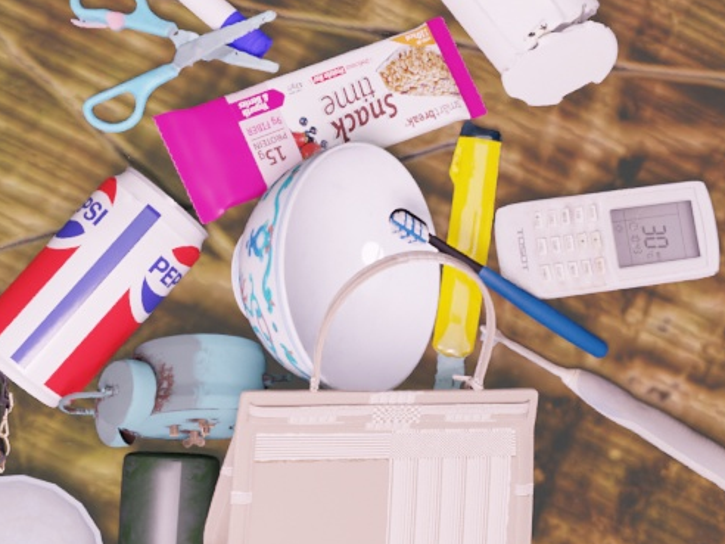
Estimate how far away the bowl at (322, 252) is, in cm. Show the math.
Opposite edges: (339, 144), (339, 390)
True span ≈ 14.2 cm
Span in pixels = 390 − 144 = 246 px
Focal length ≈ 1350 px
Distance = focal length × true span / span in pixels = 1350 × 14.2 / 246 = 77.9 cm
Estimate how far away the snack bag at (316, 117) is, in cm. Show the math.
Opposite edges: (177, 172), (464, 62)
True span ≈ 18.5 cm
Span in pixels = √((464 − 177)² + (172 − 62)²) = 307 px
Distance = focal length × true span / span in pixels = 1350 × 18.5 / 307 = 81.4 cm
